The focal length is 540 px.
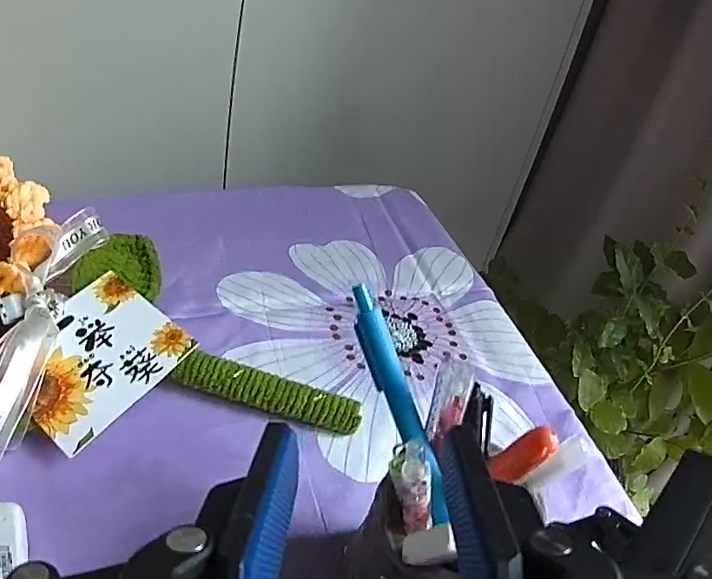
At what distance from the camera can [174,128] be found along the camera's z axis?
645 millimetres

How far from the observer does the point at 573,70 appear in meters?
0.814

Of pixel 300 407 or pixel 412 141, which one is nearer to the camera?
pixel 300 407

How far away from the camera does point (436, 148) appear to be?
0.824m

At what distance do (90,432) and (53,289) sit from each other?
0.116 metres

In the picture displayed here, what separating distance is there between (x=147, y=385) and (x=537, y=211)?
0.856 metres

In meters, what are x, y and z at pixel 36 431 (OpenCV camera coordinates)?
(-0.194, 0.084, 0.274)

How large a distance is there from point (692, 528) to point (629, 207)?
77.4cm

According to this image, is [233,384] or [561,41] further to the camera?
[561,41]

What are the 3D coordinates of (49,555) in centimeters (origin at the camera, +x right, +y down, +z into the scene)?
(-16.3, 13.7, 22.1)

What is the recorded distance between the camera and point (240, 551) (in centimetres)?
7.7

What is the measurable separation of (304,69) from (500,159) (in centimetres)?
39.6

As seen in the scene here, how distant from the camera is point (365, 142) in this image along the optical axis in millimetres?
771

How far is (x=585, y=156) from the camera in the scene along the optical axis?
0.850 m

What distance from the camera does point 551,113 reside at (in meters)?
0.852

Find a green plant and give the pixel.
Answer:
(679, 347)

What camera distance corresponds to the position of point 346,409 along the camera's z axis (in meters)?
0.317

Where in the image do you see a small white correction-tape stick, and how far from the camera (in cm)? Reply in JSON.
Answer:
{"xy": [3, 542], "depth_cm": 20.3}

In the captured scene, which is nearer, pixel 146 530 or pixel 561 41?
pixel 146 530

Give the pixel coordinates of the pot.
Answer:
[410, 573]
